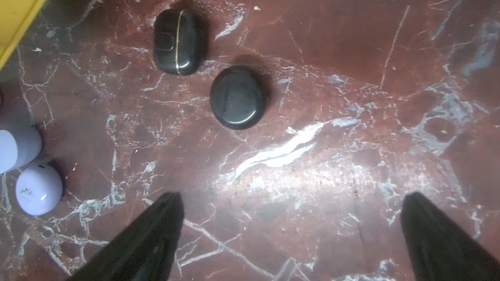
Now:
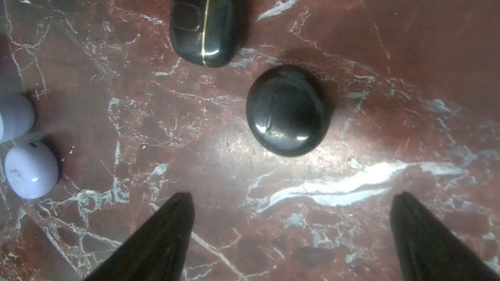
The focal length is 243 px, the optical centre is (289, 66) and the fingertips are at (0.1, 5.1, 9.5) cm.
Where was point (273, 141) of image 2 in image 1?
[230, 120]
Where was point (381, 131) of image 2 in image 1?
[304, 103]
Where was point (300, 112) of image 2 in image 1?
[246, 96]
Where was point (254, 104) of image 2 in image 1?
[214, 96]
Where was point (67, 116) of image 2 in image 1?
[70, 138]
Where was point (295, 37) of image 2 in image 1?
[241, 48]
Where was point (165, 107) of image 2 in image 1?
[152, 115]
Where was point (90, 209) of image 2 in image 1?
[91, 217]
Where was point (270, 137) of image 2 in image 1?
[227, 118]
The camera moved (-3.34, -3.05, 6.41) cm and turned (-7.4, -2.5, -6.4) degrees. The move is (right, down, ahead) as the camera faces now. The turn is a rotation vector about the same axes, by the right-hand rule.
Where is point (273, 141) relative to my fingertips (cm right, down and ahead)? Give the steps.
In image 1: (230, 120)
Lens distortion: small
Without the rotation = (230, 120) rotated by (7.4, 2.5, 6.4) degrees = (238, 81)
Disparity in y = 81 − 141 = -60 px
Pixels from centre = 81 − 66 = 15 px
Depth = (focal length × move down − pixels from centre × move ahead) ÷ disparity = (243 × (-3.05) − 15 × 6.41) ÷ (-60) = (-741.15 − 96.15) ÷ (-60) = -837.3 ÷ (-60) = 14.0 cm
Right of the camera ≈ -0.9 cm
Down from the camera ≈ 4.0 cm
From the fingertips = (right, down, depth) − fingertips = (-0.9, 4.0, 14.0) − (0.1, 5.1, 9.5) = (-1.0, -1.1, 4.5) cm
Is that point where the fingertips would close? no
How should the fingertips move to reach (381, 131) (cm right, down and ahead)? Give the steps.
In image 1: (304, 103)
Lens distortion: small
Without the rotation = (304, 103) rotated by (7.4, 2.5, 6.4) degrees = (312, 73)
Disparity in x = 312 − 381 = -69 px
Pixels from centre = 312 − 289 = 23 px
Depth = (focal length × move right − pixels from centre × move ahead) ÷ disparity = (243 × (-3.34) − 23 × 6.41) ÷ (-69) = (-811.62 − 147.43) ÷ (-69) = -959.05 ÷ (-69) = 13.9 cm
Right of the camera ≈ 5.2 cm
Down from the camera ≈ 3.5 cm
From the fingertips = (right, down, depth) − fingertips = (5.2, 3.5, 13.9) − (0.1, 5.1, 9.5) = (5.1, -1.6, 4.4) cm
Is that point where the fingertips would close? no
